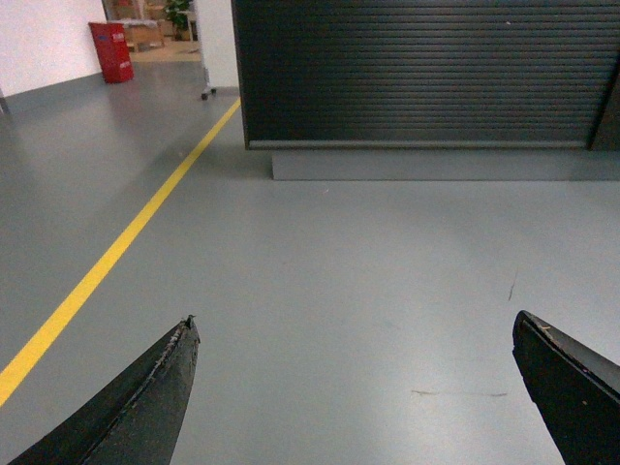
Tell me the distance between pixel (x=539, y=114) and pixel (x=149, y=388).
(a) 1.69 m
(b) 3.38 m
(a)
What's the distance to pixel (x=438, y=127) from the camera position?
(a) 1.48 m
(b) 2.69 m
(a)
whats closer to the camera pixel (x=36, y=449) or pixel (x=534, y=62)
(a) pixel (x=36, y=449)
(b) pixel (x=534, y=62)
(a)
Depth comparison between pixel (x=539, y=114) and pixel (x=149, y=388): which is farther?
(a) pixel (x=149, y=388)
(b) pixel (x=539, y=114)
(b)
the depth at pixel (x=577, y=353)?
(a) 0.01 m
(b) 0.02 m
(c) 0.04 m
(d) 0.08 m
(d)
